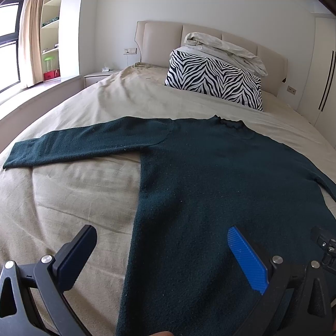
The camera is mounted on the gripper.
Q: What is the distance between the camera and the surface at <160, 88>, in meters?
A: 0.749
Q: What is the distance between the camera and the surface at <47, 163>, in meters?
A: 0.259
Q: What is the distance between the camera and the surface at <85, 76>, in meters?
A: 1.532
